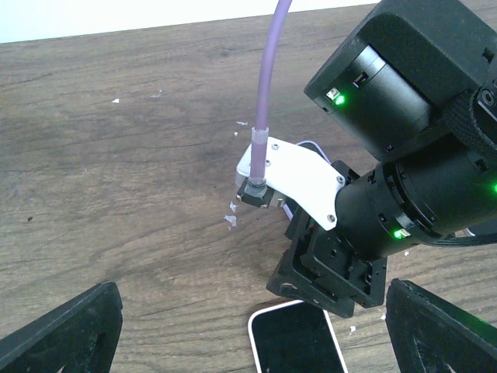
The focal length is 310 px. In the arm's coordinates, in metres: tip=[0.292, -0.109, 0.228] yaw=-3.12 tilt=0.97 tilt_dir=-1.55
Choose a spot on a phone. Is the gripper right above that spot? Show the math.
Phone: at (290, 333)
Going straight down, the gripper lands at: (254, 344)
Gap right in the image ≈ 0.033 m
Gap up in the image ≈ 0.009 m
Image right, in the arm's axes = (cos(yaw), sin(yaw)) = (cos(-3.12), sin(-3.12)) = (-1.000, -0.022)
Image up, in the arm's axes = (-sin(yaw), cos(yaw)) = (0.022, -1.000)
Move = gap right × image right + gap up × image up = 0.033 × (-1.000, -0.022) + 0.009 × (0.022, -1.000) = (-0.033, -0.010) m
Target = tip + move = (0.292, -0.109) + (-0.033, -0.010) = (0.259, -0.119) m
Distance to move = √((-0.033)² + (-0.010)²) = 0.034 m
Lined up (within 0.02 m)? 0.034 ≥ 0.02, so no
